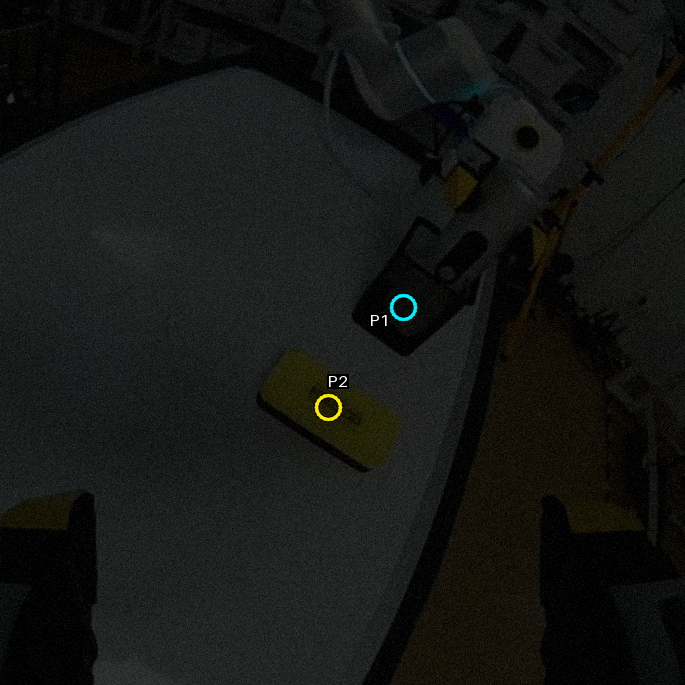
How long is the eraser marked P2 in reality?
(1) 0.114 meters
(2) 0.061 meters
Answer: 1
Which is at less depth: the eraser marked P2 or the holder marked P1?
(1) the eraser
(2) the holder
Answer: 1
